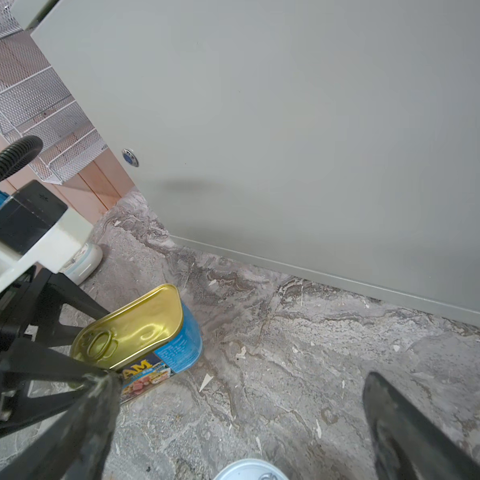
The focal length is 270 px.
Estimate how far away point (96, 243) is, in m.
0.630
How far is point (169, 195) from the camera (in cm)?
38.5
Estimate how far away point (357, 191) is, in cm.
20.7
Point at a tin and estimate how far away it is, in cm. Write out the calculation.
Location: (143, 342)
Opposite edges: (117, 310), (158, 384)
Apparent span = sqrt((158 - 117)**2 + (384 - 310)**2) = 85 px
True span ~ 6.6 cm
Depth = focal length * true span / apparent span = 270 * 6.6 / 85 = 21.0 cm
